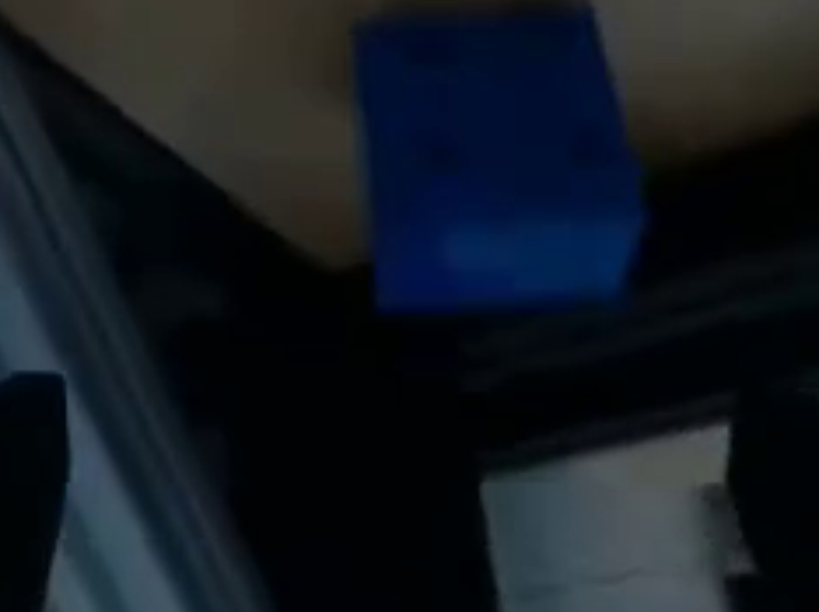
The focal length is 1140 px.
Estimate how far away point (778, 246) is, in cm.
17.0
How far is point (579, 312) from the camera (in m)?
0.184
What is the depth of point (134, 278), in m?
0.157
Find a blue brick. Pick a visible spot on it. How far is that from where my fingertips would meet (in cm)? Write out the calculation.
Where the fingertips would meet: pixel (411, 416), depth ≈ 10.9 cm
Blue brick: pixel (505, 166), depth ≈ 13.2 cm
Ahead = object depth - fingertip depth = 13.2 - 10.9 = 2.3 cm
Right of the fingertips ≈ 1.3 cm
Down from the fingertips ≈ -2.5 cm
Total distance = √(ahead² + right² + down²) = √(2.3² + 1.3² + (-2.5)²) = 3.6 cm
